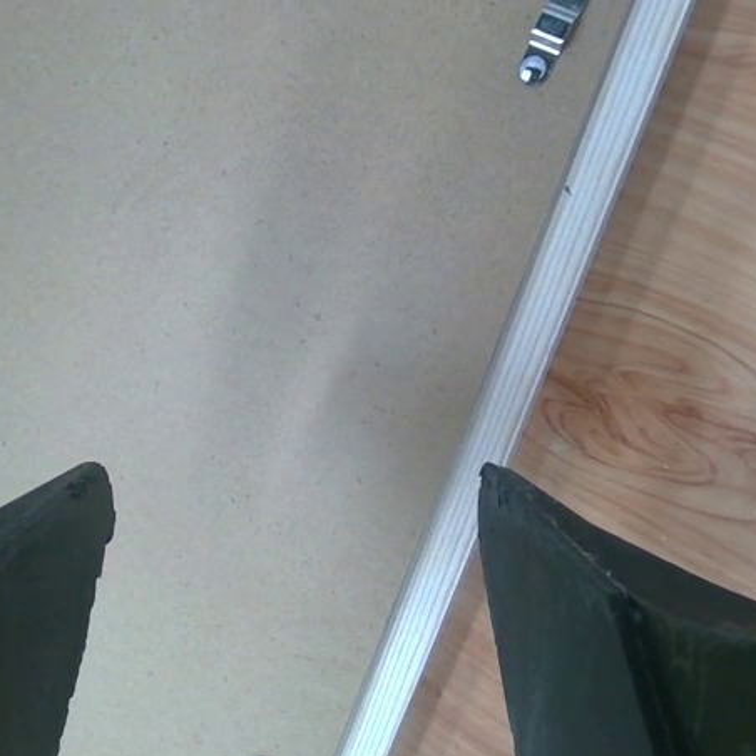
Want the small metal clip at (541,45) farther from the image centre? Push it from which side, left or right?

left

To drag the white strip at (648,42) toward the middle of the image, which side of it do you hold, right or left?

left

If the hand sits mid-frame, which side of it, left or right, has more room to spare because of the small metal clip at (541,45)?

left

